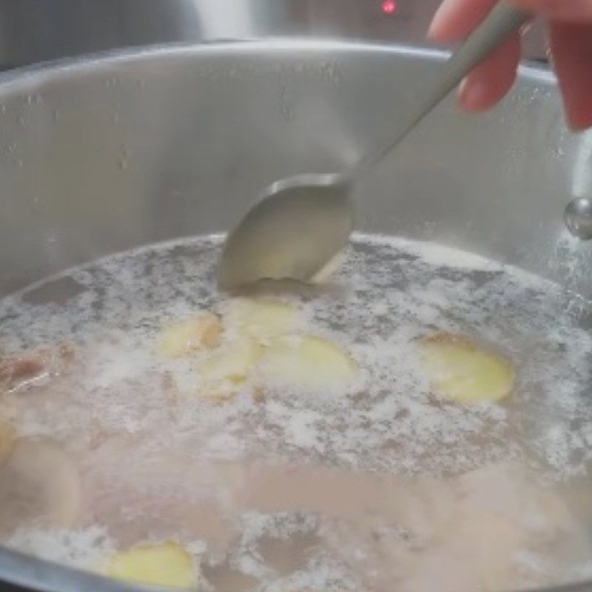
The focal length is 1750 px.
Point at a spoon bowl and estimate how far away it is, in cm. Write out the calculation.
Location: (288, 231)
Edge pixels: (219, 282), (349, 189)
Size in the image = √((349 - 219)² + (282 - 189)²) = 160 px
Physical size ≈ 5.8 cm
Depth = focal length × physical size / size in the image = 1750 × 5.8 / 160 = 63.4 cm
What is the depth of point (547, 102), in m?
0.638
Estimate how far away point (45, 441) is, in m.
0.563
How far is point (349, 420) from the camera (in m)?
0.577
